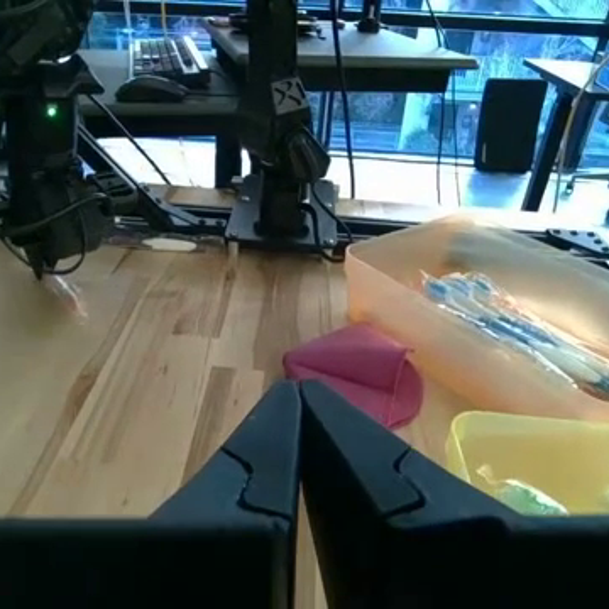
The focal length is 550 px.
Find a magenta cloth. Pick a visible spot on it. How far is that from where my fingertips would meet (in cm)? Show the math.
Where the fingertips would meet: pixel (305, 397), depth ≈ 10.9 cm
Magenta cloth: pixel (352, 357), depth ≈ 43.5 cm
Forward = object depth - fingertip depth = 43.5 - 10.9 = 32.6 cm
Right of the fingertips ≈ 6.9 cm
Down from the fingertips ≈ 2.4 cm
Total distance = √(forward² + right² + down²) = √(32.6² + 6.9² + 2.4²) = 33.4 cm
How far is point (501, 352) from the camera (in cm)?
39.9
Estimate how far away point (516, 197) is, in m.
3.295
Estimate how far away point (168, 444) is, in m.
0.380
